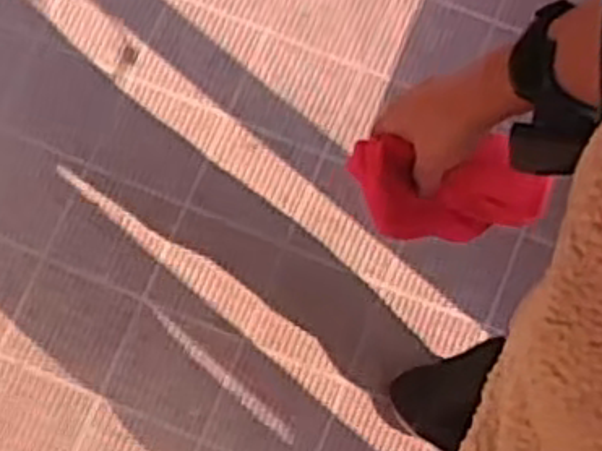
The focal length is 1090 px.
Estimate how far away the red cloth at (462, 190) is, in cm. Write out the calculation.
Edges: (357, 186), (554, 182)
Physical span ≈ 15.1 cm
Span in the image = √((554 − 357)² + (186 − 182)²) = 197 px
Depth = focal length × physical span / span in the image = 1090 × 15.1 / 197 = 83.5 cm
